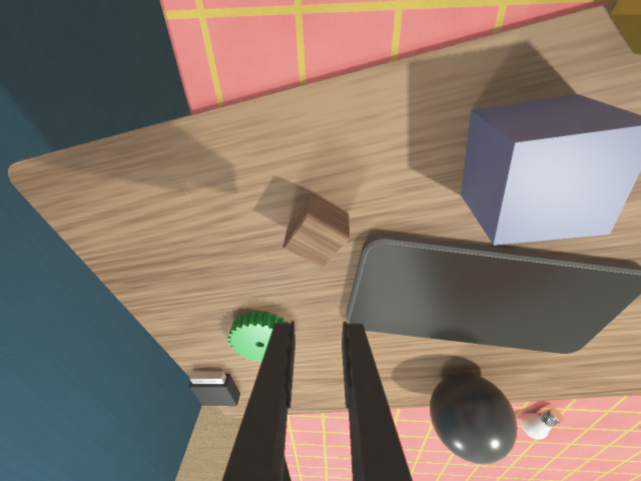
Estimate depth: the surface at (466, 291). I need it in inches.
Around 6.8 in.
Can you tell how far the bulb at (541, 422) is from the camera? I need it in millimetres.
Around 258 mm.
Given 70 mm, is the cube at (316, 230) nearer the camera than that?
No.
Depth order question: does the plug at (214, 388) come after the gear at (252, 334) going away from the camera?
Yes.
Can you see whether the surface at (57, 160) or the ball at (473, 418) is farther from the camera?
The ball at (473, 418).
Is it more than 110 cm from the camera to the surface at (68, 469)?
No.
